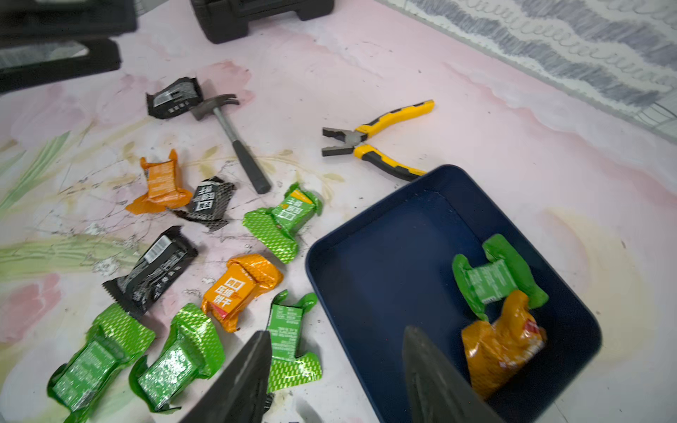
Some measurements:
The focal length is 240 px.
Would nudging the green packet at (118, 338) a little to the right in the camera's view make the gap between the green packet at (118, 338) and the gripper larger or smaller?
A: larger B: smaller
B: smaller

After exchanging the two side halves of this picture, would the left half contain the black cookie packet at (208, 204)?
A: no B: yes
A: no

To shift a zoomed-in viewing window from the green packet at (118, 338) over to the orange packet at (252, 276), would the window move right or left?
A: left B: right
B: right

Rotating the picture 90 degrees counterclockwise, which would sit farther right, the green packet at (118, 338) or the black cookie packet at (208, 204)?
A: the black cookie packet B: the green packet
B: the green packet

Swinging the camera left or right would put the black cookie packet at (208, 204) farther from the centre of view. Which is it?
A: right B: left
A: right

